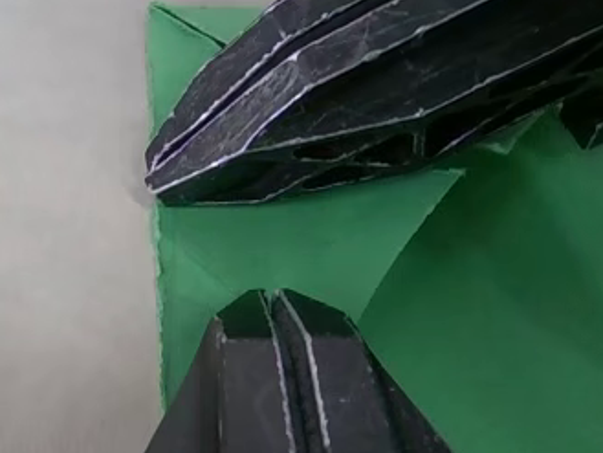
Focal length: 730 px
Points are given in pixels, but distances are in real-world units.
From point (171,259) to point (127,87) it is 0.041 m.
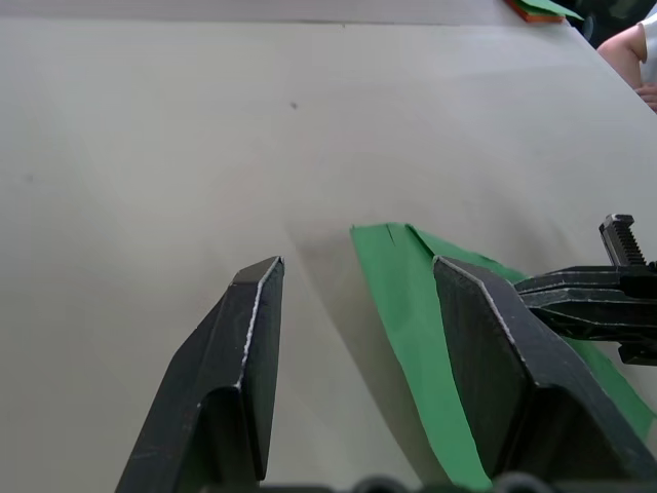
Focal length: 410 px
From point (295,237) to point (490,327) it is 0.121 m.
